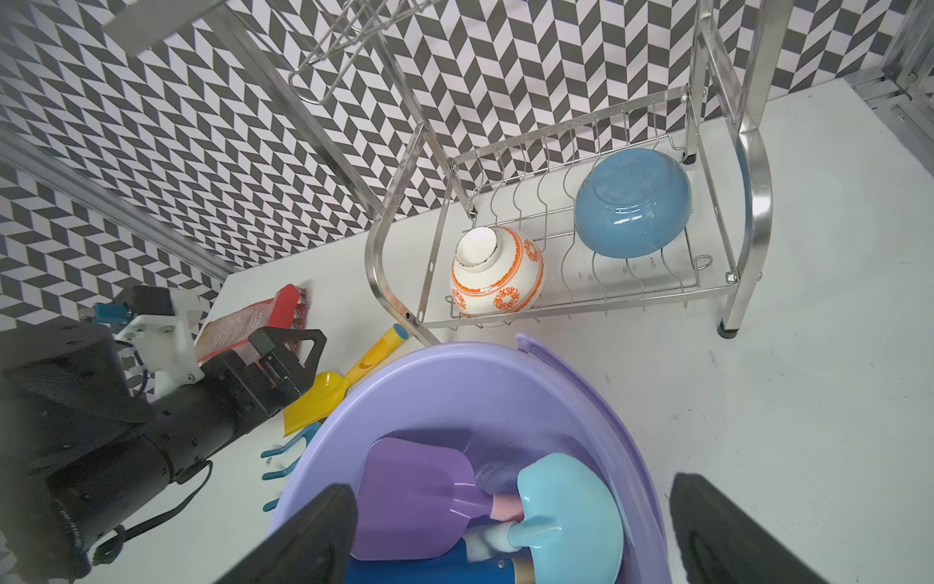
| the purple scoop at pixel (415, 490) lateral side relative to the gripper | Left. |
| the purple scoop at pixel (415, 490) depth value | 23.5 centimeters. |
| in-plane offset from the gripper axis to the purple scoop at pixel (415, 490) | Left 5.8 centimeters, down 12.8 centimeters. |
